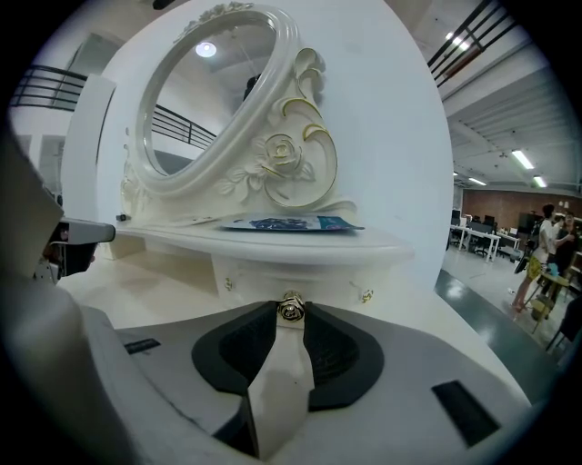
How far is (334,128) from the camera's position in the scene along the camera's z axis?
0.200 metres

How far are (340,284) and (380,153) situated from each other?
9.46 inches

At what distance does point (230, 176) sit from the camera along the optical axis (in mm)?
217

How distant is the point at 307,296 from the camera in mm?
109

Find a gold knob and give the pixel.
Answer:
(292,311)

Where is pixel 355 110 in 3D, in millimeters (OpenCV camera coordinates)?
(116, -220, 187)

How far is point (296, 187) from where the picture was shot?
199 millimetres

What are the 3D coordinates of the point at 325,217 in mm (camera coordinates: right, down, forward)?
(45, -18, 178)

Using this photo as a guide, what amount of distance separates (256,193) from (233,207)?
0.051 metres

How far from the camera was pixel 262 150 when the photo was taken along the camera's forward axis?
0.195 m

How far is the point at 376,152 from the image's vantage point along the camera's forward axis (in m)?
0.202

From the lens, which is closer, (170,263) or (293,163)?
(293,163)

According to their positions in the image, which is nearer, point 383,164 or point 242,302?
point 242,302

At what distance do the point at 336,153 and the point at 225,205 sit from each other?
0.656 feet

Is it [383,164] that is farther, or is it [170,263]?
[170,263]

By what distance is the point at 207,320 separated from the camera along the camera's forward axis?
0.208 feet

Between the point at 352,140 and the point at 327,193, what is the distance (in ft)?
0.380

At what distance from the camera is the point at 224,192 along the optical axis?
226mm
